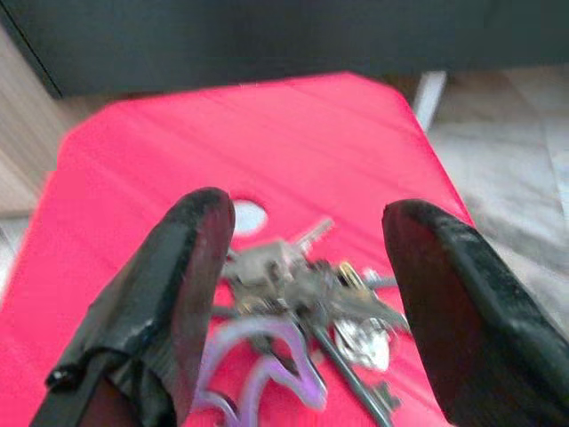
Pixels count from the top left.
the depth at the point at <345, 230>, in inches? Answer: 7.5 inches
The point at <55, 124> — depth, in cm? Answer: 66.5 centimeters
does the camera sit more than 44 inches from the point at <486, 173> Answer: no
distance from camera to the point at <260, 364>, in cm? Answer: 12.9 centimeters
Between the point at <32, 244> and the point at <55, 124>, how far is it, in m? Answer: 0.584 meters
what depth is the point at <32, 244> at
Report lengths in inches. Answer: 7.5 inches
